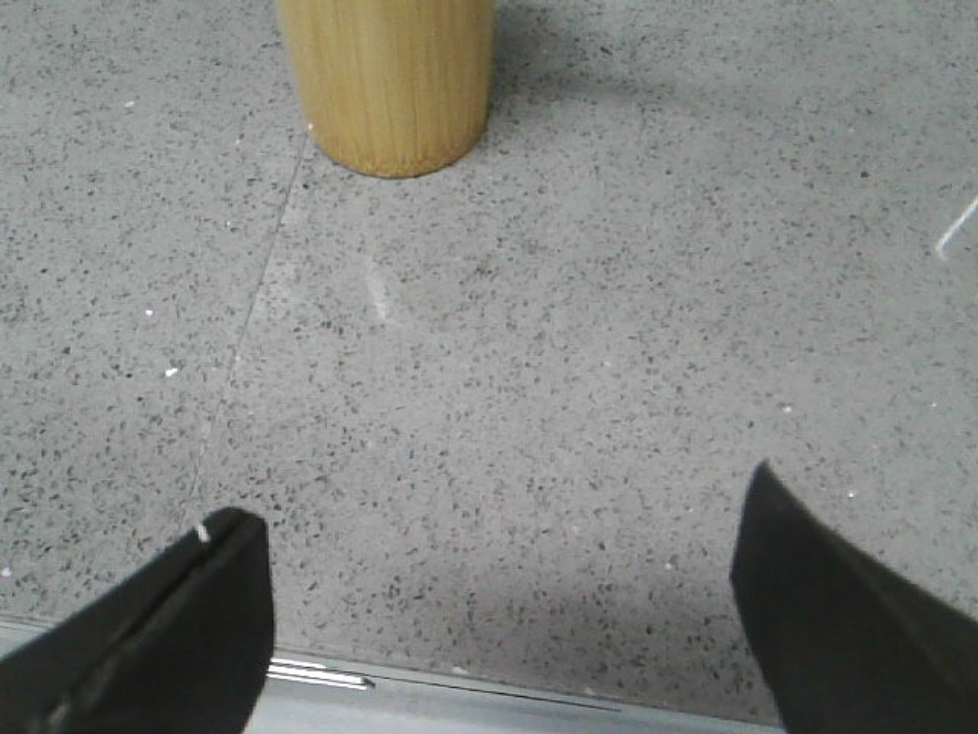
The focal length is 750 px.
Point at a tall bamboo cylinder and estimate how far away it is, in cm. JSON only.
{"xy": [391, 72], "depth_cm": 26.4}
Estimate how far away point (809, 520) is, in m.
0.101
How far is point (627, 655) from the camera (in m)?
0.232
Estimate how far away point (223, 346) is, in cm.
27.6
